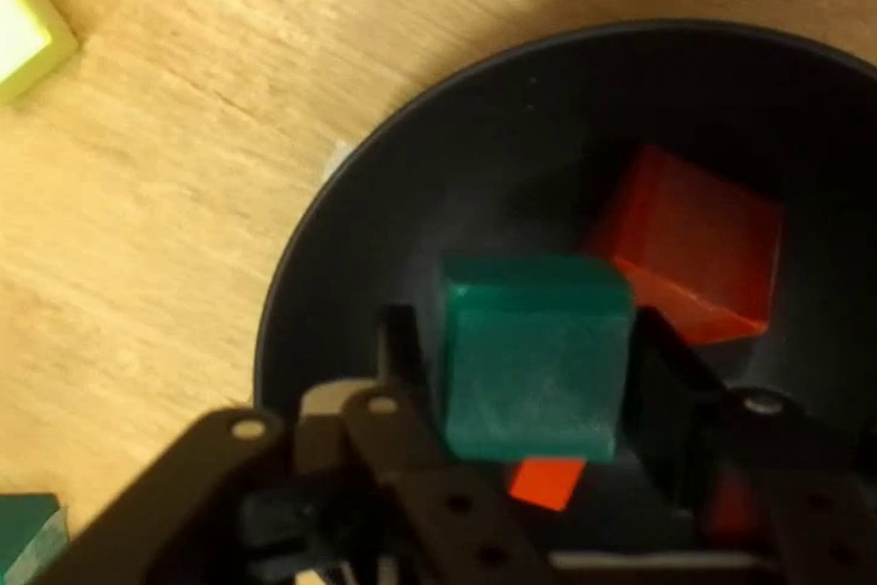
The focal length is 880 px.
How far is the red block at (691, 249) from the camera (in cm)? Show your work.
Actual size ≈ 4.4 cm
Endpoints: (610, 203), (772, 295)
Apparent size = sqrt((772 - 610)^2 + (295 - 203)^2) = 186 px
Distance from the camera = focal length * actual size / apparent size = 880 * 4.4 / 186 = 20.8 cm
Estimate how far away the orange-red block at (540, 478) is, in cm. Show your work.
Actual size ≈ 1.8 cm
Endpoints: (511, 470), (575, 488)
Apparent size = sqrt((575 - 511)^2 + (488 - 470)^2) = 66 px
Distance from the camera = focal length * actual size / apparent size = 880 * 1.8 / 66 = 24.0 cm
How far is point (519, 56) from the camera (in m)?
0.17
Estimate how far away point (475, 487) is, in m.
0.10
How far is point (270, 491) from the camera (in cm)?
11.2
